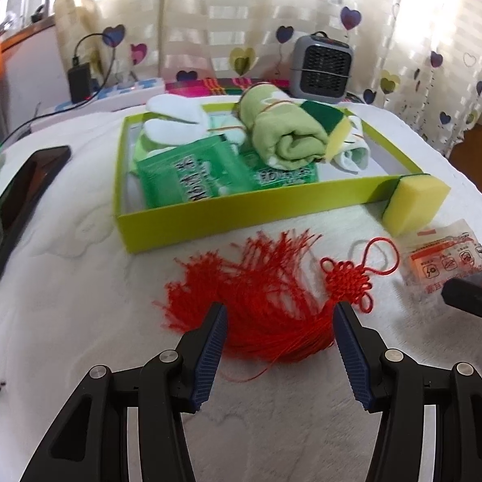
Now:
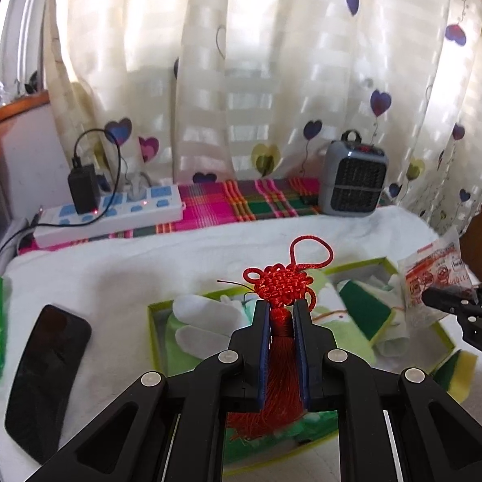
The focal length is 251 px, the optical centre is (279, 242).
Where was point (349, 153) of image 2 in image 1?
[315, 43]
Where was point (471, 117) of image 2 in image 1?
[448, 46]
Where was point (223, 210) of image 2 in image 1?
[201, 92]
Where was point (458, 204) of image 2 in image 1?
[439, 126]
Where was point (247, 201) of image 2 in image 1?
[224, 89]
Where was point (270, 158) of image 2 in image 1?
[247, 59]
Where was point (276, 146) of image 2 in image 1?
[252, 48]
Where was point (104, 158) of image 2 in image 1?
[99, 64]
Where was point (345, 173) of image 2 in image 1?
[311, 59]
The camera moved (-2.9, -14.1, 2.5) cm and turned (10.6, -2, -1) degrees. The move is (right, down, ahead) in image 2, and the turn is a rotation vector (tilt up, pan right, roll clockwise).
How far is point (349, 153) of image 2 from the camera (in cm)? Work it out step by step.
In image 1: (315, 43)
Lens distortion: too large to triangulate
Depth by eye ~ 36.0 cm
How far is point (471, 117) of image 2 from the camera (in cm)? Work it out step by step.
In image 1: (448, 46)
Lens distortion: too large to triangulate
Depth by eye ~ 57.3 cm
